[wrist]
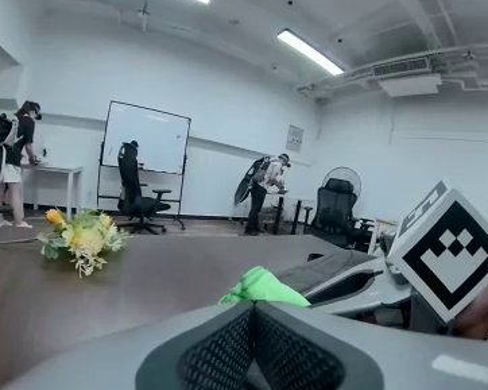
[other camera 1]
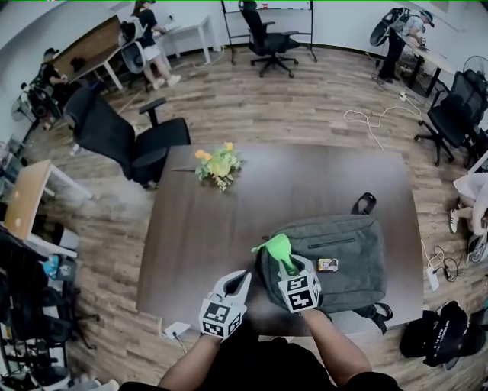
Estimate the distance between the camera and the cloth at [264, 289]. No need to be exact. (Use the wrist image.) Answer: 20 centimetres
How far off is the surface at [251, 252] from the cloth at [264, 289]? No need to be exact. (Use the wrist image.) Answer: 43 centimetres
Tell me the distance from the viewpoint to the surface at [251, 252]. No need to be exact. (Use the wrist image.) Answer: 62 centimetres
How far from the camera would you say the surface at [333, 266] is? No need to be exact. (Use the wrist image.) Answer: 42 centimetres
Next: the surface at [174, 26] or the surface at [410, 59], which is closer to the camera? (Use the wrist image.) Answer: the surface at [410, 59]
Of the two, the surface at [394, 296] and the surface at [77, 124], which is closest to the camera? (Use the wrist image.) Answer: the surface at [394, 296]
